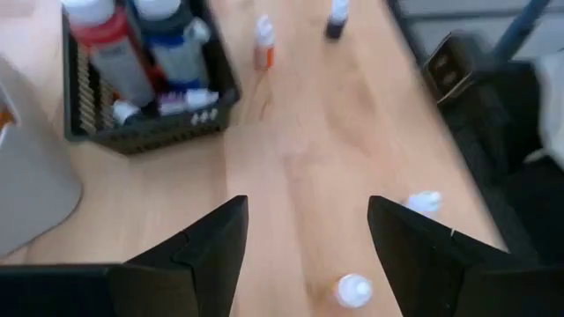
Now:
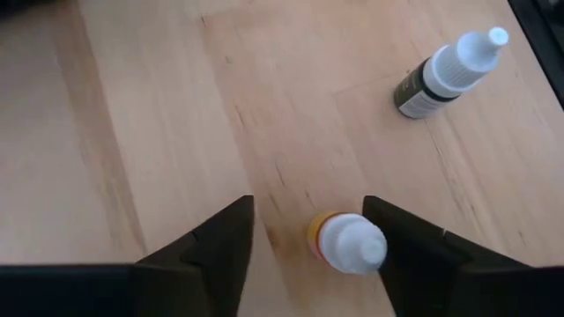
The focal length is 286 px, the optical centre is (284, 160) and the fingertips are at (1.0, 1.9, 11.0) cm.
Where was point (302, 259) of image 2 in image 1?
[324, 305]
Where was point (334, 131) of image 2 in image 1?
[352, 230]
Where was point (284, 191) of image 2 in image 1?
[319, 262]
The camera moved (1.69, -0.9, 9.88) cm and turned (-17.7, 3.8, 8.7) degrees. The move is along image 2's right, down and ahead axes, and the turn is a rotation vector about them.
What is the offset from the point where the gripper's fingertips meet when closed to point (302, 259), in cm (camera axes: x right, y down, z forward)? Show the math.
In image 1: (324, 305)
Lens distortion: small
Corrected for the turn = (324, 305) rotated by (17.7, -3.8, -8.7) degrees = (315, 200)
Disparity in y = 200 − 259 = -59 px
Pixels from centre = 200 − 160 = 40 px
Depth = (focal length × move down − pixels from centre × move ahead) ÷ disparity = (286 × (-0.9) − 40 × 9.88) ÷ (-59) = (-257.4 − 395.2) ÷ (-59) = -652.6 ÷ (-59) = 11.1 cm
Right of the camera = (x − centre x) × depth ÷ focal length = (302 − 284) × 11.1 ÷ 286 = 0.7 cm
Down from the camera = (y − centre y) × depth ÷ focal length = (259 − 160) × 11.1 ÷ 286 = 3.8 cm
From the fingertips = (right, down, depth) − fingertips = (0.7, 3.8, 11.1) − (1.0, 1.9, 11.0) = (-0.3, 1.9, 0.1) cm
Would the fingertips close on that exact spot? no
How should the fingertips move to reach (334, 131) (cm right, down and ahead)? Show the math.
In image 1: (352, 230)
Lens distortion: small
Corrected for the turn = (352, 230) rotated by (17.7, -3.8, -8.7) degrees = (334, 131)
Disparity in x = 334 − 334 = 0 px, too small to triangulate
Estimated depth ≈ 12.5 cm
Right of the camera = (x − centre x) × depth ÷ focal length = (334 − 284) × 12.5 ÷ 286 = 2.2 cm
Down from the camera = (y − centre y) × depth ÷ focal length = (131 − 160) × 12.5 ÷ 286 = -1.3 cm
From the fingertips = (right, down, depth) − fingertips = (2.2, -1.3, 12.5) − (1.0, 1.9, 11.0) = (1.2, -3.2, 1.5) cm
Would the fingertips close on that exact spot? no
